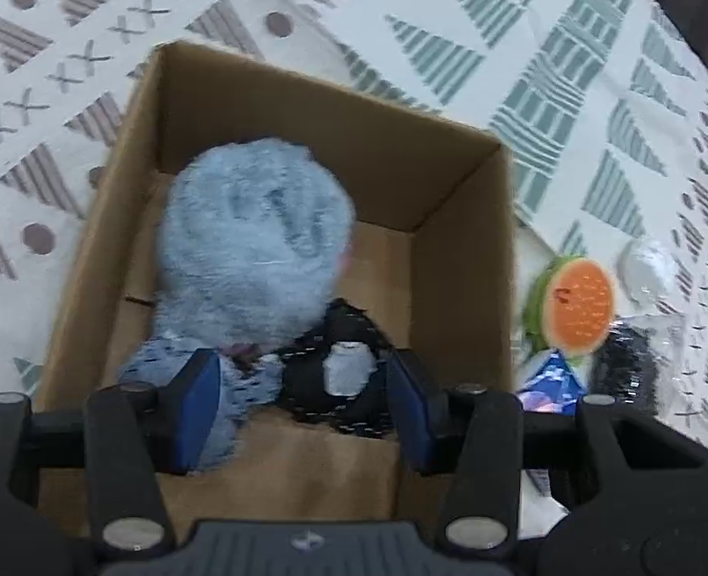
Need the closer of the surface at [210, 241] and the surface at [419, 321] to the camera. The surface at [210, 241]
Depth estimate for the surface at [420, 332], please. About 294 millimetres
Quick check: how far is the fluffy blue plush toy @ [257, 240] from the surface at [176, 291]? About 37 millimetres
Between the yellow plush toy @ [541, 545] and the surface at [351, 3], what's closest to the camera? I don't see a yellow plush toy.
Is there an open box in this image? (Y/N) Y
